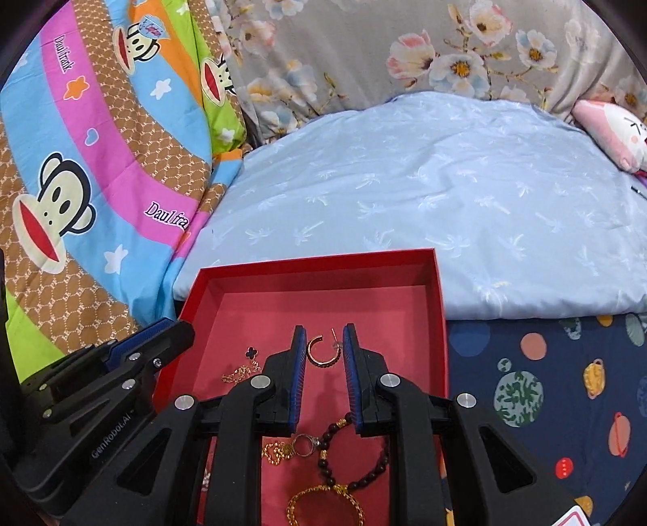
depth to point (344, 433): 16.1 cm
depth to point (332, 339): 20.9 cm
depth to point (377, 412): 6.7 cm
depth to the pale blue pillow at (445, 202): 29.8 cm
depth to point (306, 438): 16.6 cm
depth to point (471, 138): 45.1 cm
